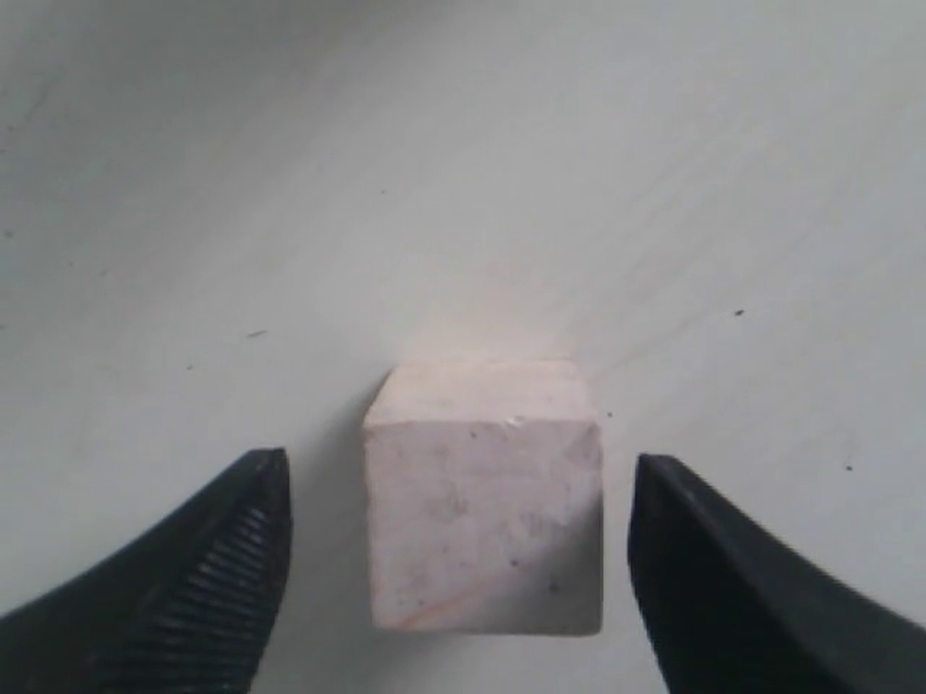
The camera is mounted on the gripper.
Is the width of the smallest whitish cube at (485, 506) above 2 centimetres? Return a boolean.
True
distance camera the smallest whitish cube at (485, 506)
Close to 4.6 inches.
